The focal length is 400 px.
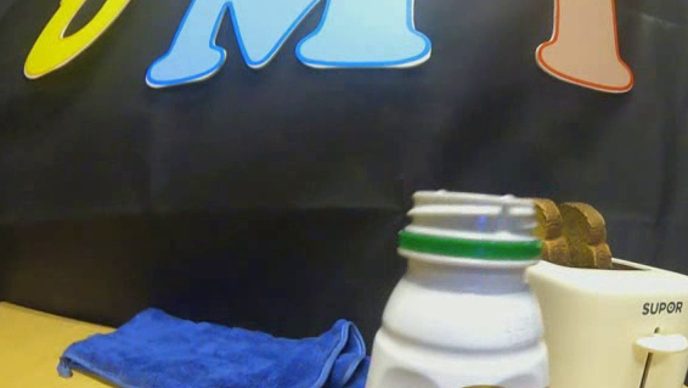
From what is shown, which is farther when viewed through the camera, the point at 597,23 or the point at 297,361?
the point at 597,23

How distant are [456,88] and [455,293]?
0.342 metres

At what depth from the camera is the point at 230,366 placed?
1.032ft

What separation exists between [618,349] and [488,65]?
1.105 feet

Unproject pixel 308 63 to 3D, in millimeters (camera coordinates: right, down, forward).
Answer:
(-44, -156, 392)

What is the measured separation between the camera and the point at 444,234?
8.2 cm

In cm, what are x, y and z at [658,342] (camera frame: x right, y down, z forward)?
(16.1, 8.1, 13.8)

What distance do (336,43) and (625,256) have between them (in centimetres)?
42.0

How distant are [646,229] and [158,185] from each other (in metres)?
0.570

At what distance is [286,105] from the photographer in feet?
1.293

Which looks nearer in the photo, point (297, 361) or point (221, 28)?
point (297, 361)

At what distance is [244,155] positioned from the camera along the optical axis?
400 millimetres

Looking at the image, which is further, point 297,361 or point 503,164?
point 503,164

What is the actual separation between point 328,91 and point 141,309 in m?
0.367

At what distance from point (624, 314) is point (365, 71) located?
1.108 feet

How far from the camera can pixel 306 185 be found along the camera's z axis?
0.391m

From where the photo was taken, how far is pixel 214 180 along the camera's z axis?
0.406 metres

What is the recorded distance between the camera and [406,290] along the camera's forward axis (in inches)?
3.46

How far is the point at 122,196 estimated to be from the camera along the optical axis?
1.418 ft

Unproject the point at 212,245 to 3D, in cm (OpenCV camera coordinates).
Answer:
(-14.8, 5.6, 41.2)

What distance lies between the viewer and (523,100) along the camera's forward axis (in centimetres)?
37.3
